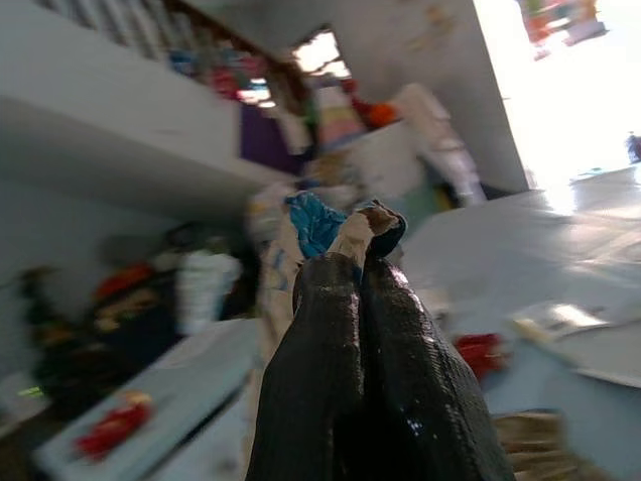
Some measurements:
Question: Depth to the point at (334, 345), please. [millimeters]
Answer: 63

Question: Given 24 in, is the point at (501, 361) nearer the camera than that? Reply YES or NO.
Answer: YES.

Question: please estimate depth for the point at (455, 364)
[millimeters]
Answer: 63

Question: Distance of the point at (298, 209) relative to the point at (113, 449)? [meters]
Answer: 1.111

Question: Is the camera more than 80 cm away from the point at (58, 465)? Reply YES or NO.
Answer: YES.

